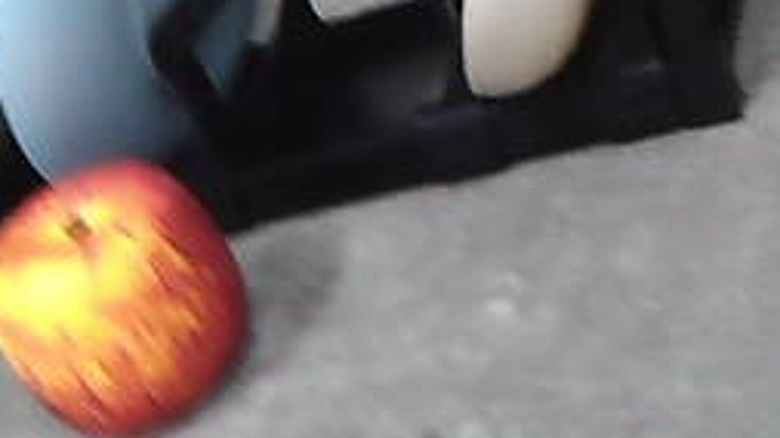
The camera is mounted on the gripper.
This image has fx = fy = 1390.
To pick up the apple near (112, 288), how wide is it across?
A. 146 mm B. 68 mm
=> B. 68 mm
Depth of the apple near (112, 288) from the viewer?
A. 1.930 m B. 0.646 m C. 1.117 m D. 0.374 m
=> D. 0.374 m
